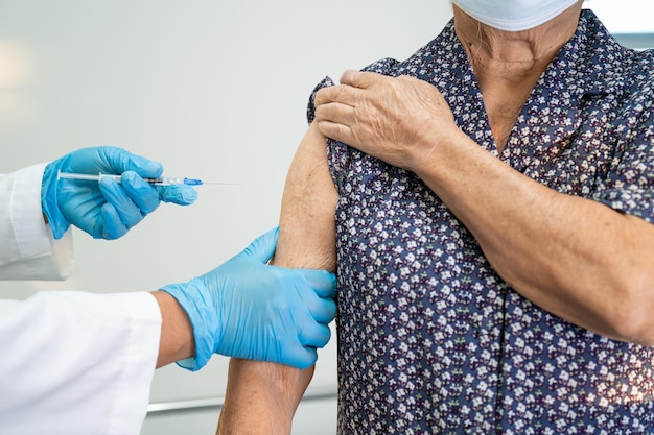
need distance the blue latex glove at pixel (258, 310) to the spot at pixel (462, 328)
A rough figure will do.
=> 203 millimeters
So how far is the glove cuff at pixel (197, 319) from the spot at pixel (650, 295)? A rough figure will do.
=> 386 millimeters
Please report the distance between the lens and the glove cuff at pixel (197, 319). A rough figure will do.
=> 926 millimeters
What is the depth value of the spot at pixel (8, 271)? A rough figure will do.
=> 1147 millimeters
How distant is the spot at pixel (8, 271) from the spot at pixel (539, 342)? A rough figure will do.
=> 611 millimeters
